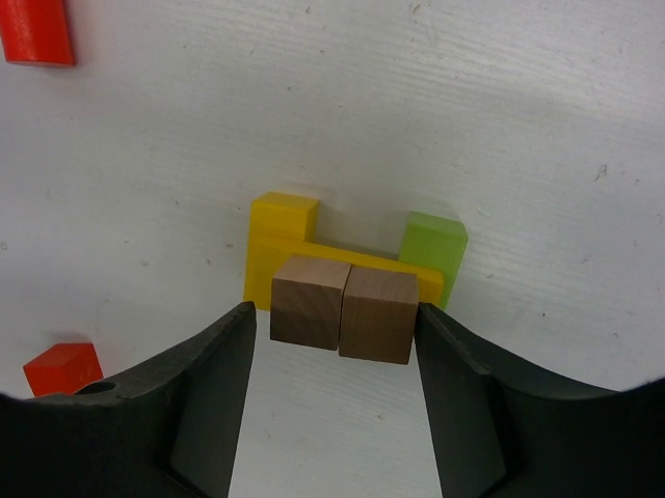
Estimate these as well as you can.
Prompt: To back away from the green wooden block near column 434, row 244, should the gripper move toward the right or left side of the image?
Response: left

Prompt: A vertical partition drawn in the image halfway between the yellow wooden block near column 281, row 233 and the green wooden block near column 434, row 244 splits the picture in two. Which part holds the green wooden block near column 434, row 244: right or left?
Response: right

